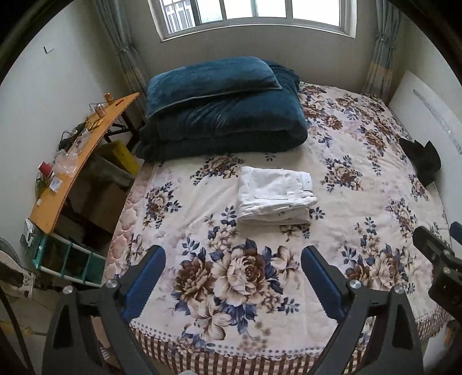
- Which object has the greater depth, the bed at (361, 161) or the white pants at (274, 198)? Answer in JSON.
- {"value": "bed"}
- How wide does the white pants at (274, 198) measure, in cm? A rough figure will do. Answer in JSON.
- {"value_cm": 28}
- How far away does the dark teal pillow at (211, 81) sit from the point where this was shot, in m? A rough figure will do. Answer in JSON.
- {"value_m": 0.72}
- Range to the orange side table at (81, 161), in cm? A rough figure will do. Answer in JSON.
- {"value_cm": 71}
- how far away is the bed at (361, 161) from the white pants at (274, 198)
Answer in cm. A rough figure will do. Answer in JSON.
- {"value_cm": 53}
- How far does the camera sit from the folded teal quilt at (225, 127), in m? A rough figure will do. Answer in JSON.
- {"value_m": 0.72}
